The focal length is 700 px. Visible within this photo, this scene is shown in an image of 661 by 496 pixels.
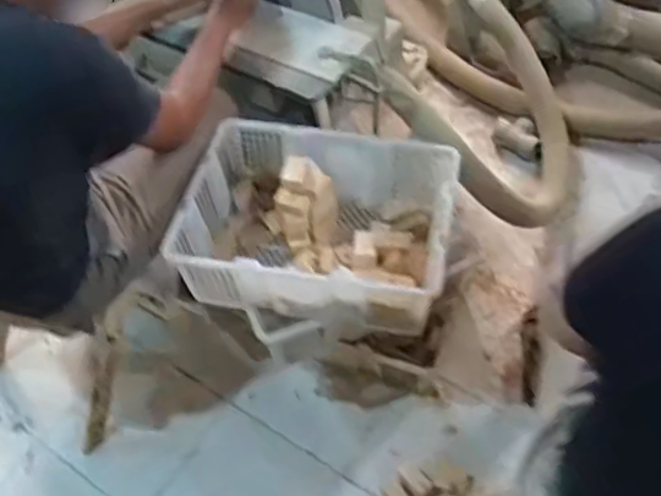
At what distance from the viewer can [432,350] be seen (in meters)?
1.535

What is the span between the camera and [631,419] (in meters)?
0.723

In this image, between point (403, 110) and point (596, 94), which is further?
point (596, 94)

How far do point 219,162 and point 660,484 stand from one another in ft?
3.178

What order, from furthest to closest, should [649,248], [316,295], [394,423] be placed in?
[394,423], [316,295], [649,248]

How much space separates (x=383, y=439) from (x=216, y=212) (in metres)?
0.573

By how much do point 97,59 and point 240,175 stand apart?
1.177 ft

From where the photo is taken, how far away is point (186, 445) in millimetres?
1537

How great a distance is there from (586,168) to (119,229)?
1292 millimetres

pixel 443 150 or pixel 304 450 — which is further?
pixel 304 450

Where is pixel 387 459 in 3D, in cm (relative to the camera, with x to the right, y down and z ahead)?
(11.3, 42.1, 141.1)

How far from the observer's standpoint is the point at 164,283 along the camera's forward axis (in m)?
1.650

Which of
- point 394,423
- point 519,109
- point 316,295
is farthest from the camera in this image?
point 519,109

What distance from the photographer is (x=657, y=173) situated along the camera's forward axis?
1856 millimetres

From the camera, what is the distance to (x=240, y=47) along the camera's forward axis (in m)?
1.495

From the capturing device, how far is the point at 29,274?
1.206 metres

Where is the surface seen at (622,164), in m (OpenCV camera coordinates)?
(0.800, -0.229, 1.919)

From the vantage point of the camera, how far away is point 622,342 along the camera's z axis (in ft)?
2.343

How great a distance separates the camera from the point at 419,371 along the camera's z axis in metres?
1.529

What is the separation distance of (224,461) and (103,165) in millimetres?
672

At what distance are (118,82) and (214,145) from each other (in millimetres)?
226

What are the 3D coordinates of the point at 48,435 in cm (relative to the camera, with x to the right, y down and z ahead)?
(-63.1, 41.8, 157.5)

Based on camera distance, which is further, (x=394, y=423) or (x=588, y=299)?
(x=394, y=423)
